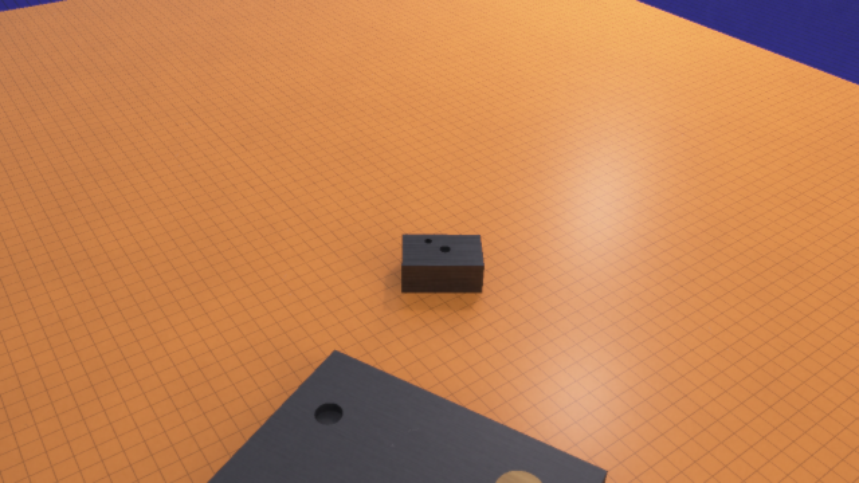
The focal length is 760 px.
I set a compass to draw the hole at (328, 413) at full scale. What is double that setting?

17 mm

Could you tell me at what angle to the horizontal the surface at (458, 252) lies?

0°

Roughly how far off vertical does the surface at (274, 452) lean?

90°

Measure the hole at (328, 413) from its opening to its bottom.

7 mm

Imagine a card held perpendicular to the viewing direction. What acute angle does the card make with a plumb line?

36°

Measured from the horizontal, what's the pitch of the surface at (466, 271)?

87°

